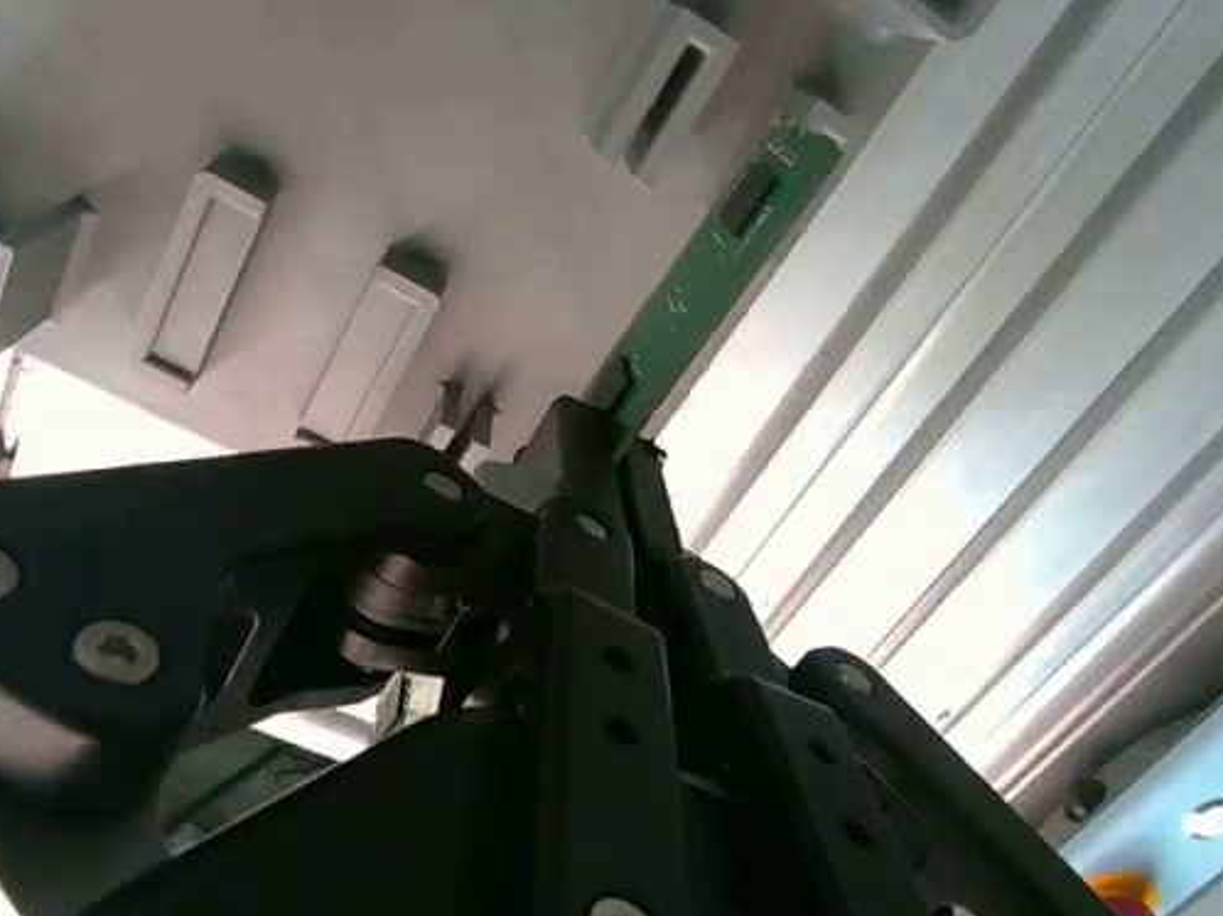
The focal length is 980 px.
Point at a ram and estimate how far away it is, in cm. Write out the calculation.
Pixel: (725, 256)
Endpoints: (609, 409), (817, 132)
Size in pixels = √((817 − 609)² + (409 − 132)²) = 346 px
Real size ≈ 5.4 cm
Depth = focal length × real size / size in pixels = 980 × 5.4 / 346 = 15.3 cm
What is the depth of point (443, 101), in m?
0.231
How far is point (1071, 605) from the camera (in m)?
0.315
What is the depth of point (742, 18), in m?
0.223
